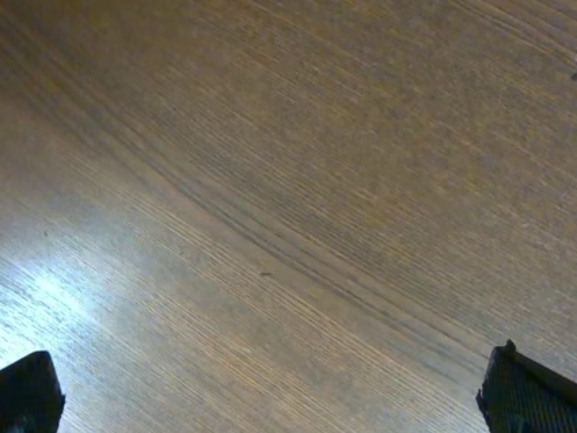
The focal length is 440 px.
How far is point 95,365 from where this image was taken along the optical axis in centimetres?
29.5

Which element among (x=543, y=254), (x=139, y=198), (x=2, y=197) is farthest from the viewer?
(x=2, y=197)

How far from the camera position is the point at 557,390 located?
7.4cm

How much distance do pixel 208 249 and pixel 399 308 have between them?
118 mm

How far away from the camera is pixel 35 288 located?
29.9cm

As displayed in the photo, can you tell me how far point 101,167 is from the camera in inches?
11.02

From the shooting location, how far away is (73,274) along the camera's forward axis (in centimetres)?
29.2

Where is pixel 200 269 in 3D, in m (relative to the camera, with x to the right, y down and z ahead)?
(-0.055, 0.033, 0.272)

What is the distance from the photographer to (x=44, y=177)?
0.29 m

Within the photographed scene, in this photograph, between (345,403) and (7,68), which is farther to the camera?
(7,68)

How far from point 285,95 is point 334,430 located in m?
0.20

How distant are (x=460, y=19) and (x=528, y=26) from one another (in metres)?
0.03

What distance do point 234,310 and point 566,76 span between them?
0.22 metres

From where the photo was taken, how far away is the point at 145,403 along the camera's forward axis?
0.29 metres

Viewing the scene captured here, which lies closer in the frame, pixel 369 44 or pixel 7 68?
pixel 369 44

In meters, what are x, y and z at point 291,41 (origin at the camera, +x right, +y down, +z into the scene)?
(0.001, -0.099, 0.248)

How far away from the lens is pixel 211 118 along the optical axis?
0.26 m

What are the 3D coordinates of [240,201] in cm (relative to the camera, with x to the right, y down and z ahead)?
(-2.9, -0.9, 26.2)

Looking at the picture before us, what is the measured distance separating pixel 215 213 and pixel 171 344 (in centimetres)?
9.0

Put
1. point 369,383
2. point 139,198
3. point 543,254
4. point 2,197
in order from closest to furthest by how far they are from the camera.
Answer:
point 543,254 → point 369,383 → point 139,198 → point 2,197

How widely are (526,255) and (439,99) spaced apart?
0.307 ft

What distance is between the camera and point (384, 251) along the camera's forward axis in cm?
24.8
